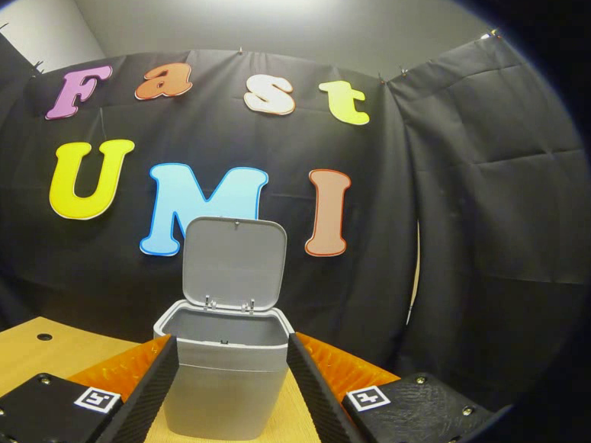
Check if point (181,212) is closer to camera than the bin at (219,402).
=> no
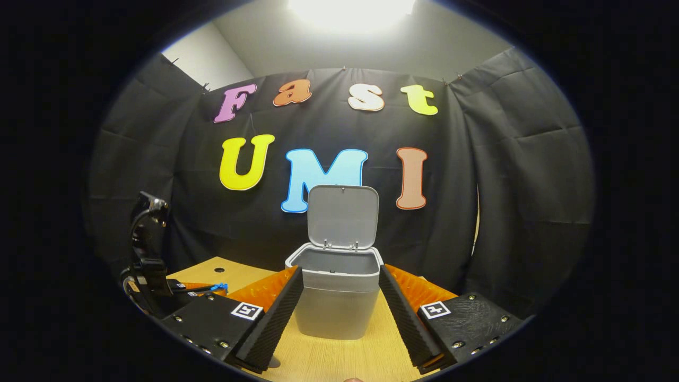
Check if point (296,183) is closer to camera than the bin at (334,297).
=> no
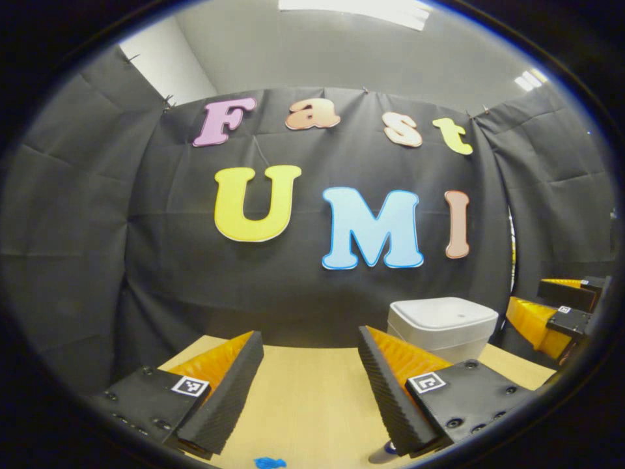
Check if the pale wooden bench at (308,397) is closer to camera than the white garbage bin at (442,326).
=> no
